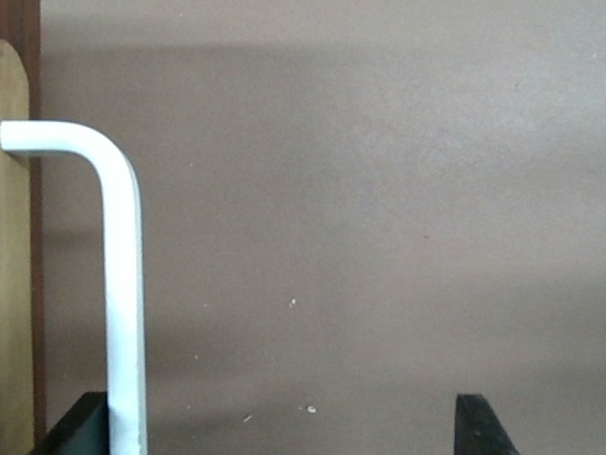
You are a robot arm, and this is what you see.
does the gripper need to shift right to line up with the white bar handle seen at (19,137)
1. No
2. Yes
1

